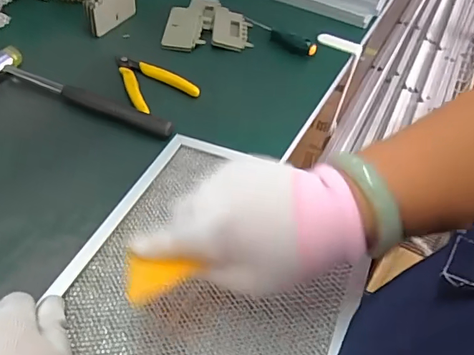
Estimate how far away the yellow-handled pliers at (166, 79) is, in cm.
53.8
